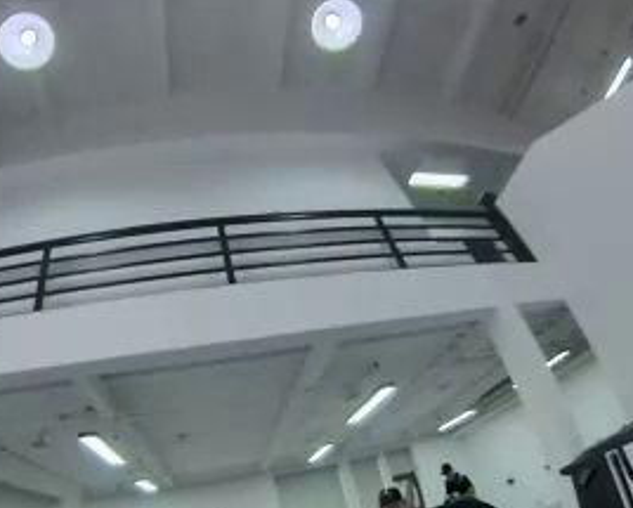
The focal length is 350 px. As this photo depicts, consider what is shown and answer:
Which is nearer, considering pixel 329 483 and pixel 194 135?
pixel 194 135

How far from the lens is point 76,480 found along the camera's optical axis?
4.11 m

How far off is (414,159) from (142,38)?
4.06 meters

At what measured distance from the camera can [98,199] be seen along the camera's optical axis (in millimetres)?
3083

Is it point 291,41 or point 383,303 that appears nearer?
point 383,303

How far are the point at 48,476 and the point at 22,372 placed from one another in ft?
12.69

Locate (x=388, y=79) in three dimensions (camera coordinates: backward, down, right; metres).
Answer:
(-5.353, -2.583, 1.093)

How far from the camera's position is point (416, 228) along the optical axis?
3497 mm

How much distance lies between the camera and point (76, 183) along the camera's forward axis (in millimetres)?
3201

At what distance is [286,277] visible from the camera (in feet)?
9.44

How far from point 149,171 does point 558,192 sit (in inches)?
157.77

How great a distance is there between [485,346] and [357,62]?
4037 mm

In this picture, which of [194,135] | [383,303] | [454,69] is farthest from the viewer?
[454,69]

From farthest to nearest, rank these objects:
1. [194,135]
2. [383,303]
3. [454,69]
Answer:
1. [454,69]
2. [194,135]
3. [383,303]

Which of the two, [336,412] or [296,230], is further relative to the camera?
[336,412]

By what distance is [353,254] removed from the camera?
318.9 cm

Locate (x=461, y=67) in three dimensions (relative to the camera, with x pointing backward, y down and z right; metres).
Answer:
(-5.372, -2.860, 2.216)

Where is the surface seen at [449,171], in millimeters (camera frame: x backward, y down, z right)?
(-6116, -1411, 2210)

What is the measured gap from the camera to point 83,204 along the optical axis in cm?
300.9

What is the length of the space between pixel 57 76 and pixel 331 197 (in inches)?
133.54

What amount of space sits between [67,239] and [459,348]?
4012 mm

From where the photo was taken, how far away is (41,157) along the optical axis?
3.04m

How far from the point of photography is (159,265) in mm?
2614
